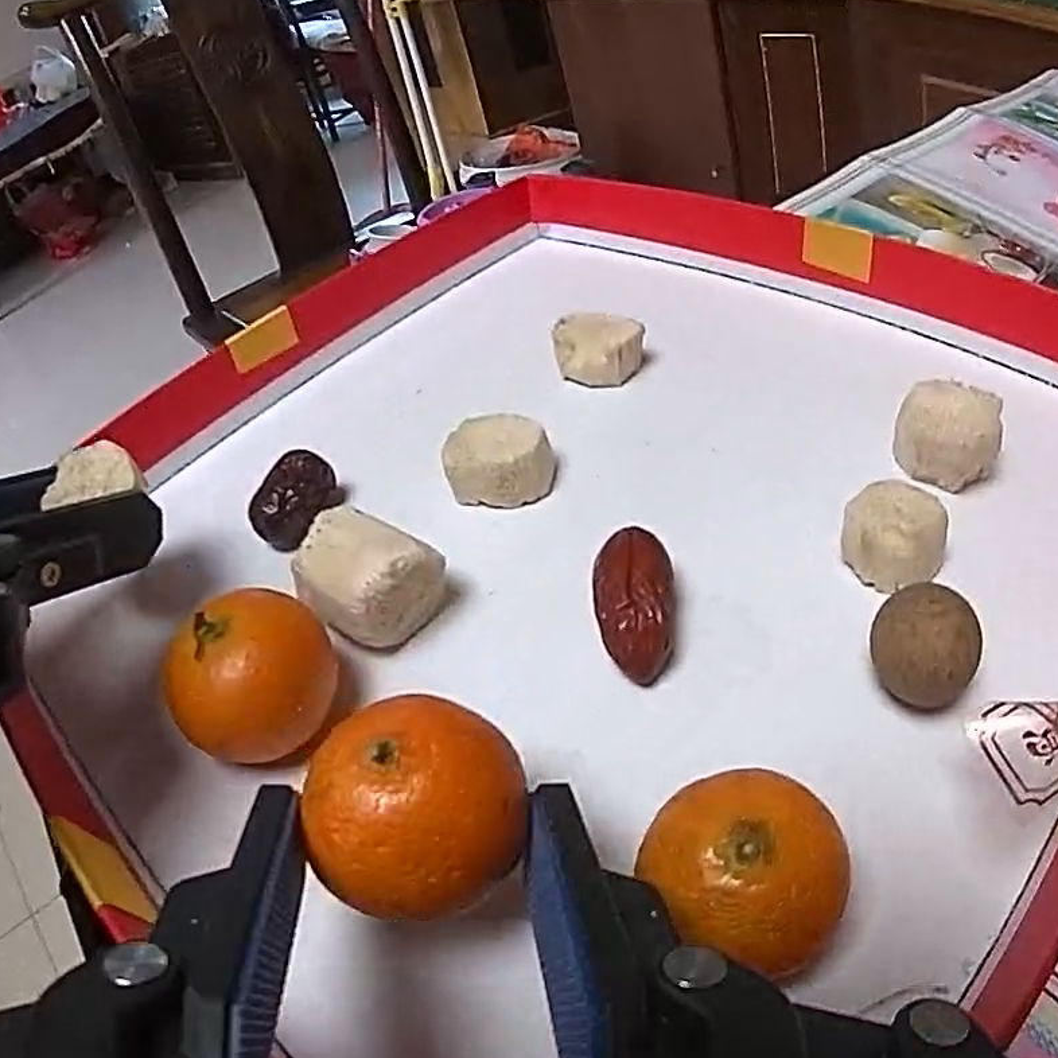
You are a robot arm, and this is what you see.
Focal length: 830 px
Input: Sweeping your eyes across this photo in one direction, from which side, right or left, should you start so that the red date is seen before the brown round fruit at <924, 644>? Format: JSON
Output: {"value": "left"}
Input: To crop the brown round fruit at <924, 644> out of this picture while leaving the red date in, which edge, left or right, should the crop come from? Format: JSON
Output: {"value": "right"}
